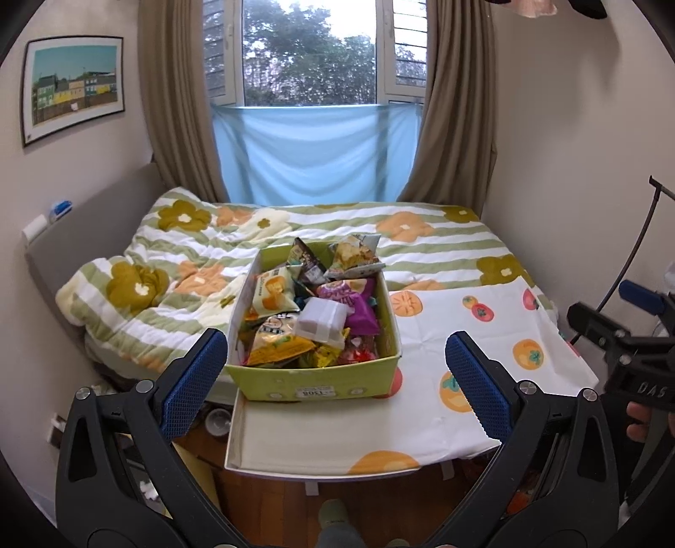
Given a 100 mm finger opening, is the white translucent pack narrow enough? yes
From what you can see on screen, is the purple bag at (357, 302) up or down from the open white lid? up
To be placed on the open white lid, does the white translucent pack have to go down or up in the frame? down
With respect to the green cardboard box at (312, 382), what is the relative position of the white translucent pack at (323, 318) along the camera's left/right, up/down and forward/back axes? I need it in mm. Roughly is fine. right 14 mm, up 83 mm and forward 32 mm
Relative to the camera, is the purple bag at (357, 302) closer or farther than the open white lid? farther
